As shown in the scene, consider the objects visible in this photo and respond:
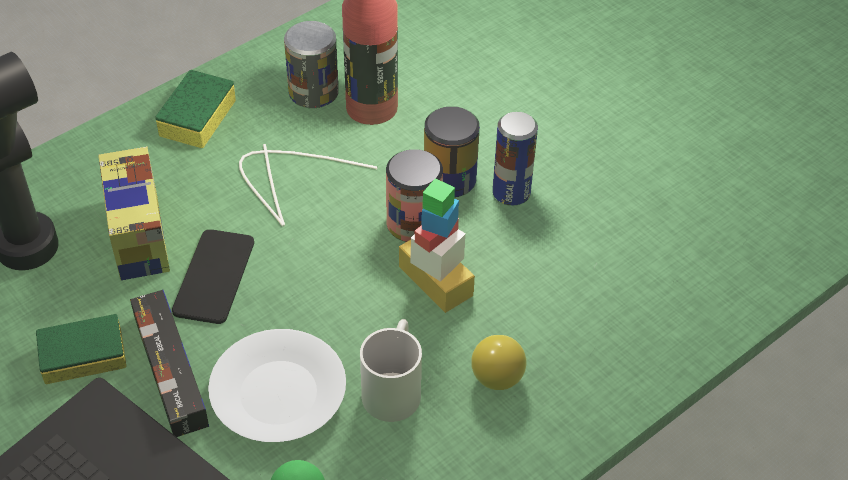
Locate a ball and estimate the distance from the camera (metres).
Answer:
(498, 362), 1.547 metres

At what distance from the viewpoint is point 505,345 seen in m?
1.556

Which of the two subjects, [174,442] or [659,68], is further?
[659,68]

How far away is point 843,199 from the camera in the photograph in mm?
1811

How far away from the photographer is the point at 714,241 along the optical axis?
1757mm

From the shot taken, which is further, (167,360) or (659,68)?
(659,68)

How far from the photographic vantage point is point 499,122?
1712 millimetres

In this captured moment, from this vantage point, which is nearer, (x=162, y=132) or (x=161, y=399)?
(x=161, y=399)

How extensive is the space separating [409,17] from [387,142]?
28.1 centimetres

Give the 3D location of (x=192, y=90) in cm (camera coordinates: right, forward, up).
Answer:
(-33.3, 188.1, 21.5)

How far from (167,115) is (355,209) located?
1.006 feet

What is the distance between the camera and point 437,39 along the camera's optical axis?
2.022m

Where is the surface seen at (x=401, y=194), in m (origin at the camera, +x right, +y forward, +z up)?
(-0.029, 1.677, 0.058)

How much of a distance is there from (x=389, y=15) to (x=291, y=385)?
0.522 meters

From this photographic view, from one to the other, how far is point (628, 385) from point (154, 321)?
587mm

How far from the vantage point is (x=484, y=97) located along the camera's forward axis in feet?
6.354

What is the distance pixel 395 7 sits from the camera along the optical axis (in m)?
1.772

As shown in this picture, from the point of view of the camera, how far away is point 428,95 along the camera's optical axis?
1.938 metres
